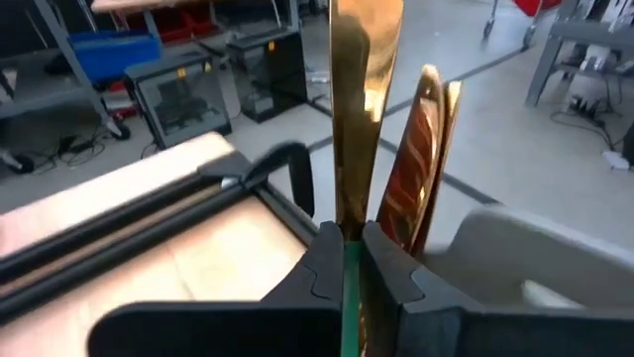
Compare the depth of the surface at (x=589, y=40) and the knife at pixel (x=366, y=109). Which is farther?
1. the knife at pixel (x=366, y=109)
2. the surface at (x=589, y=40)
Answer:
2
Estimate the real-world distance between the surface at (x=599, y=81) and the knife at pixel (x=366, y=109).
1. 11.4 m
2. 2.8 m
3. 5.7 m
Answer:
2
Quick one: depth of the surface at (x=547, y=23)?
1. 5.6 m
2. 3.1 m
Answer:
2
